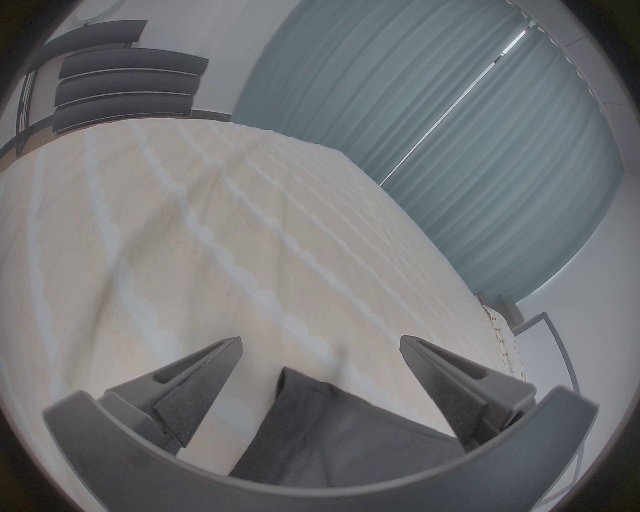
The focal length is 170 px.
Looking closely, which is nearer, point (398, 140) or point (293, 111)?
point (398, 140)

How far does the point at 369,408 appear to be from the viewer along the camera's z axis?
4.38 inches

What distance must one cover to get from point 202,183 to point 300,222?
0.13 meters

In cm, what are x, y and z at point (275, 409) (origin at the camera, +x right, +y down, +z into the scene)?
(-2.7, 9.4, 8.2)

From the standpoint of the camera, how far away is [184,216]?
0.13 m

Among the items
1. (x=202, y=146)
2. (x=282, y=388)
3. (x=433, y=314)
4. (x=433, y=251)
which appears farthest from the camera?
(x=433, y=251)

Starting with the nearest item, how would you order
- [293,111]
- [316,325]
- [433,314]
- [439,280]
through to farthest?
[316,325] < [433,314] < [439,280] < [293,111]

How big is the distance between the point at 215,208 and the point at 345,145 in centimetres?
129.3

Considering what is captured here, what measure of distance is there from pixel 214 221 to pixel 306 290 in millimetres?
112

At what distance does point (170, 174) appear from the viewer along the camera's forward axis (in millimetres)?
143

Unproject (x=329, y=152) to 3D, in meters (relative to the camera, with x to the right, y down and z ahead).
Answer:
(0.049, -0.485, 0.733)

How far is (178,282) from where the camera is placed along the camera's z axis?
0.10m

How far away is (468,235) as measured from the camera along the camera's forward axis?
3.426ft

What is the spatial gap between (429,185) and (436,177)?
75 mm

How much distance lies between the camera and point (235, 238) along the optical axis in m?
0.15

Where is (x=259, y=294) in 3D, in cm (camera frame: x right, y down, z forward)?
(-4.8, 3.1, 13.3)

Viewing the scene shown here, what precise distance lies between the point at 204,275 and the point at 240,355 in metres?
0.07

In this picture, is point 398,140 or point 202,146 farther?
point 398,140

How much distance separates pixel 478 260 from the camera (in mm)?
1079

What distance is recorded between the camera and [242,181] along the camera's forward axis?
213 millimetres

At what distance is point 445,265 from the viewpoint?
76.1cm

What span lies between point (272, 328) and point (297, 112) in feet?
5.33
